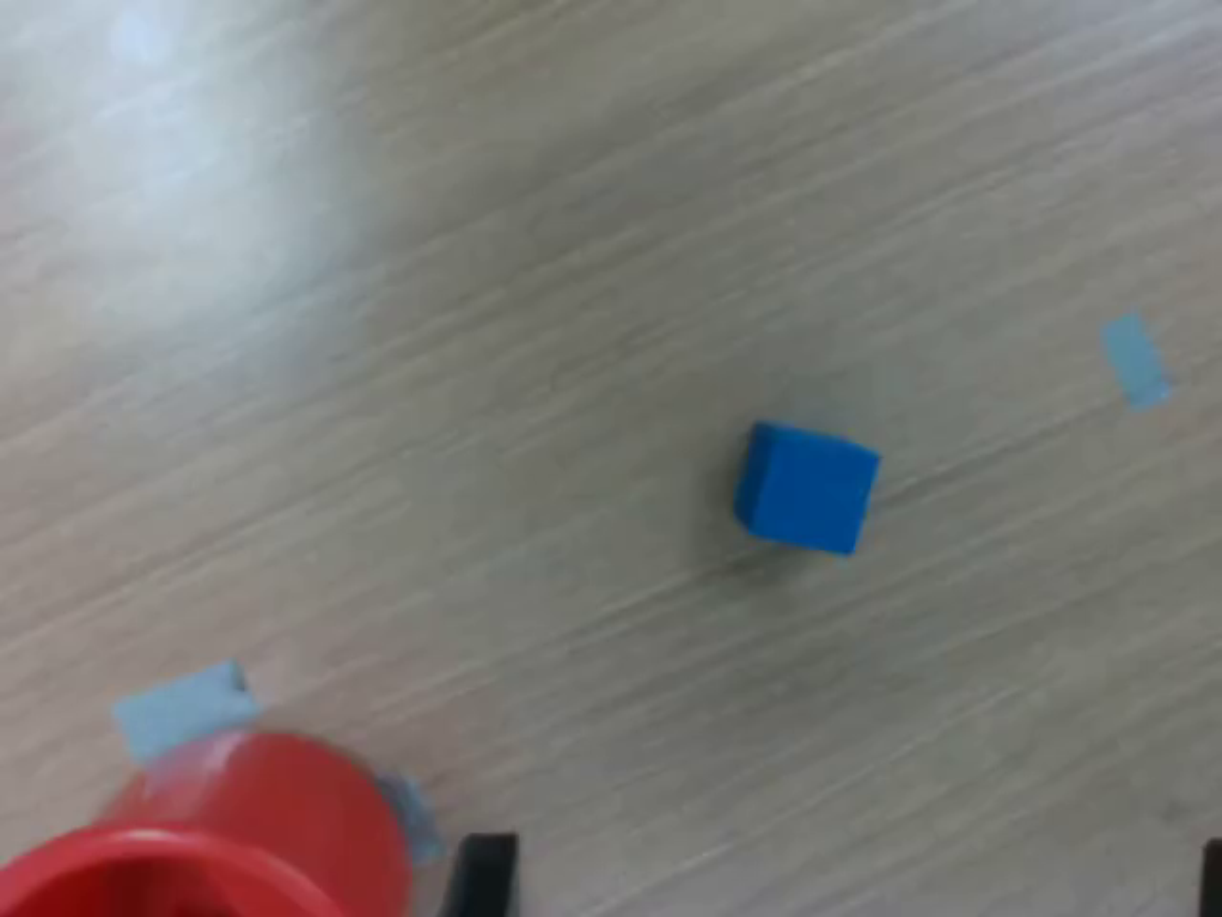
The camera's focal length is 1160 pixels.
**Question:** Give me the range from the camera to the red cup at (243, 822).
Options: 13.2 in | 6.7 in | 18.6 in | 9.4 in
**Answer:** 9.4 in

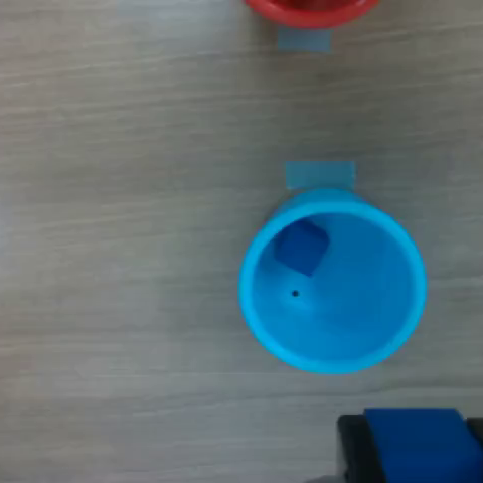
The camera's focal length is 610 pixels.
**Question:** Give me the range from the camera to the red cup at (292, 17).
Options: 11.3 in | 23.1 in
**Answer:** 11.3 in

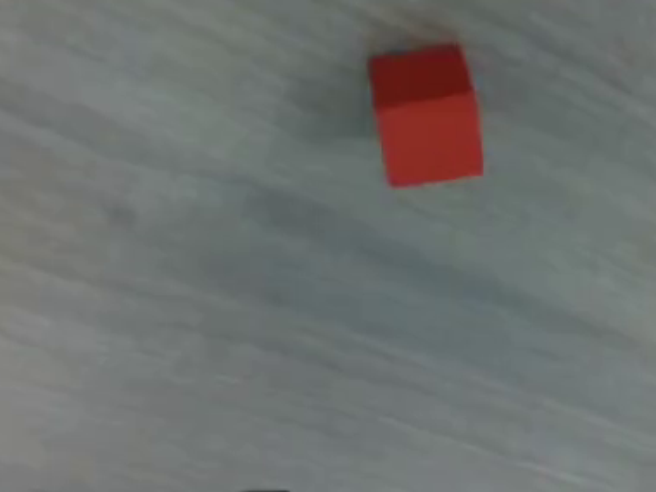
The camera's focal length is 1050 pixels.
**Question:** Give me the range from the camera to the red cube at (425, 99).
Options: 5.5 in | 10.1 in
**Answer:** 10.1 in

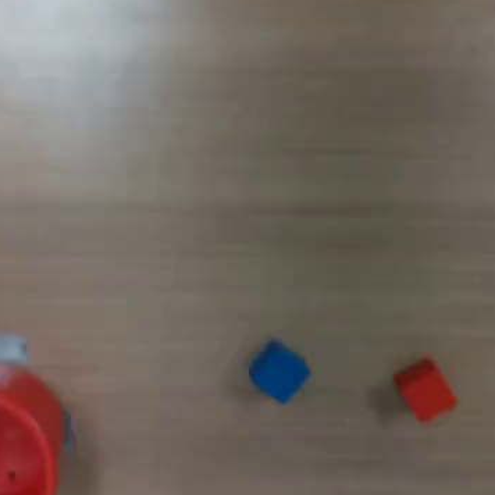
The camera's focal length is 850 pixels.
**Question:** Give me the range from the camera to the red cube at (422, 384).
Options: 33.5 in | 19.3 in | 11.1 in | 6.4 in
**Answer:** 19.3 in

